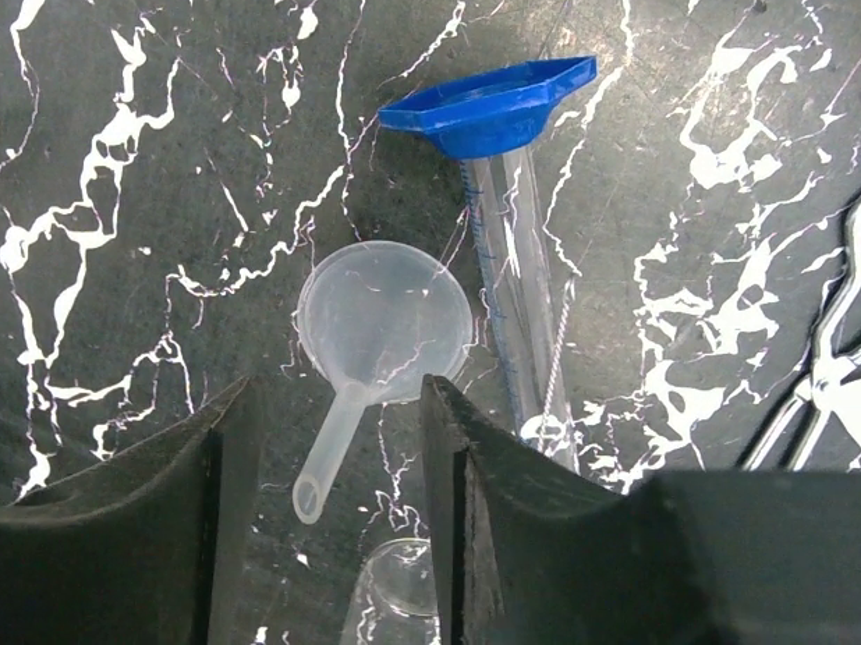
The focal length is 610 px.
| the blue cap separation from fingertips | 3 inches |
